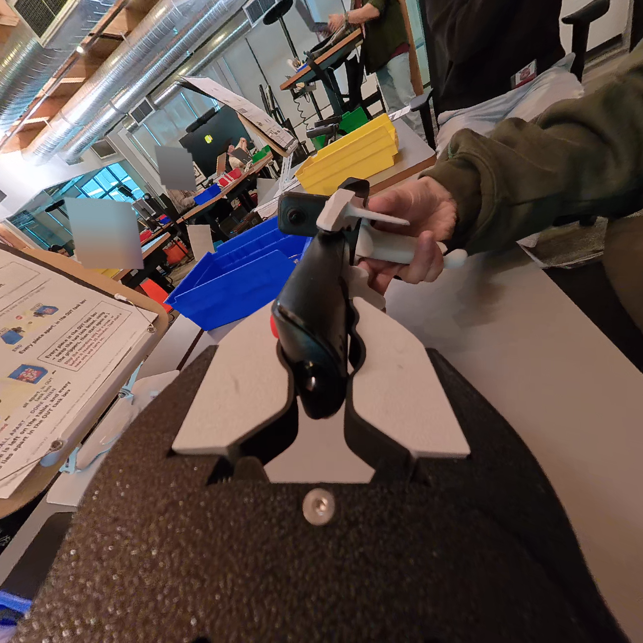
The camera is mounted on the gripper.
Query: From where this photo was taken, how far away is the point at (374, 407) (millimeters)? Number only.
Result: 72
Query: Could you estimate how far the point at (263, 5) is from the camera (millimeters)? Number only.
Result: 4710
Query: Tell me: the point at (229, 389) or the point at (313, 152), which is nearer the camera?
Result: point at (229, 389)
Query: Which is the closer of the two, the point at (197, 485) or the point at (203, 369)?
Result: point at (197, 485)
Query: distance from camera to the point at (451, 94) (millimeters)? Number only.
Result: 1083
